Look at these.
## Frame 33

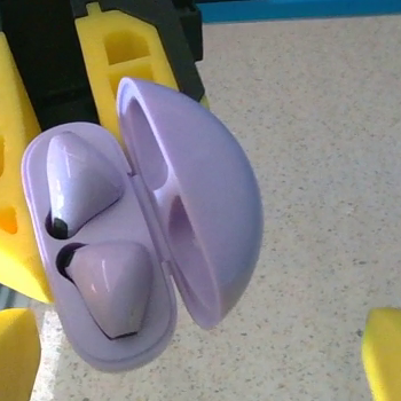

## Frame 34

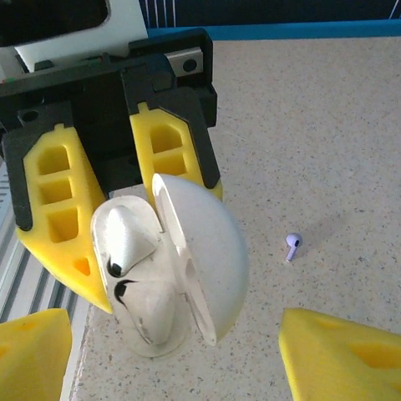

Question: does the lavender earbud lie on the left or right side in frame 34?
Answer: right

